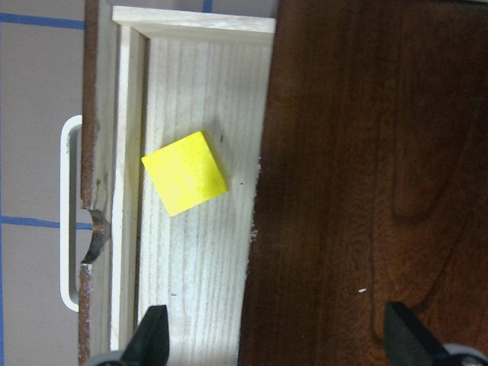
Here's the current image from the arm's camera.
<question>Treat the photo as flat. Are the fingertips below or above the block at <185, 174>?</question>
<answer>In the photo, the fingertips are below the block at <185, 174>.</answer>
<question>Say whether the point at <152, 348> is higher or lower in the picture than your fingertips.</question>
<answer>In the picture, the point at <152, 348> appears lower than the fingertips.</answer>
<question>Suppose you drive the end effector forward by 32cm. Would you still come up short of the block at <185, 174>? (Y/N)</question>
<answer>N</answer>
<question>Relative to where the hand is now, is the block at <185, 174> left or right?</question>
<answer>Left, as far as I can tell.</answer>
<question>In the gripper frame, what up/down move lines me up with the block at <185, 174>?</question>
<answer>It's 5.0cm up in the gripper's frame.</answer>
